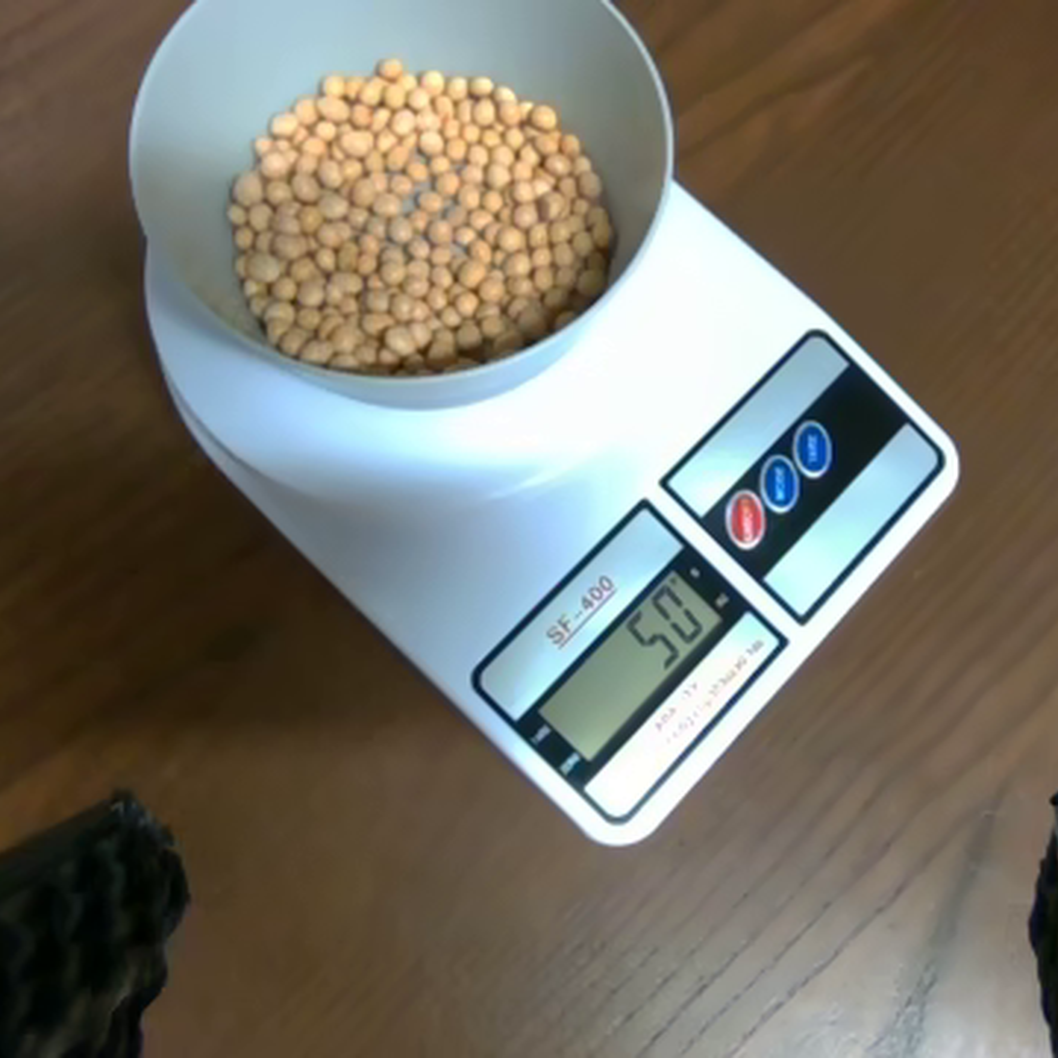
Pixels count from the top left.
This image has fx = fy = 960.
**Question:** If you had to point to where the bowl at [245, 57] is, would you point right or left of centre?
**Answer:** Left

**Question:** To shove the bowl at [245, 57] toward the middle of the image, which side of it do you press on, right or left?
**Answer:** Left

